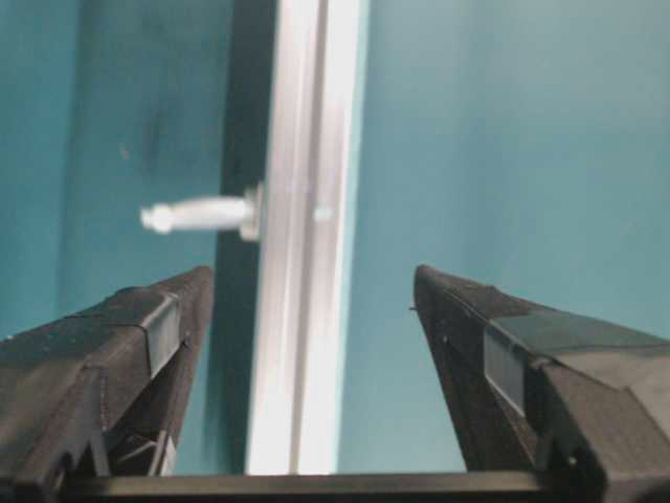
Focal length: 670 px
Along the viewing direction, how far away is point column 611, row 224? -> roughly 13 inches
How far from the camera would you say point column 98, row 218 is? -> roughly 12 inches
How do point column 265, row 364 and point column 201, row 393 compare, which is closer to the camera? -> point column 265, row 364
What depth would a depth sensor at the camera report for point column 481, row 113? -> roughly 13 inches
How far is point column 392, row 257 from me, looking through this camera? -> roughly 12 inches
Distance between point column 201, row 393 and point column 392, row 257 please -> roughly 4 inches
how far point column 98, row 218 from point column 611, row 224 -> roughly 9 inches
